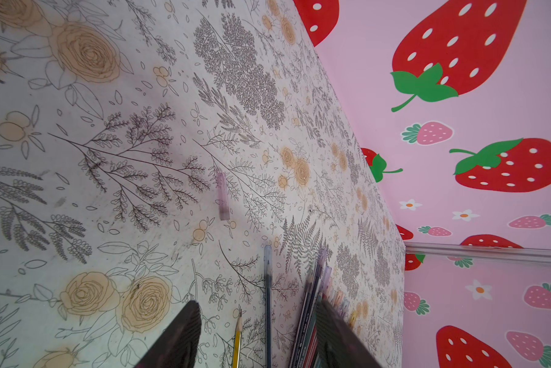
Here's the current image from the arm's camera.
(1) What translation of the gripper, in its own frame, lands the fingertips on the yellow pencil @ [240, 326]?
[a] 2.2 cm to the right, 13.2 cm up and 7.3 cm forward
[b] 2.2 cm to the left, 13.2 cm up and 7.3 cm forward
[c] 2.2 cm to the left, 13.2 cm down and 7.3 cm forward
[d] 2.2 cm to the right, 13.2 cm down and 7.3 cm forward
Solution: [c]
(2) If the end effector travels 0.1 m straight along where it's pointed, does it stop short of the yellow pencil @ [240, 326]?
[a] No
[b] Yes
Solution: [a]
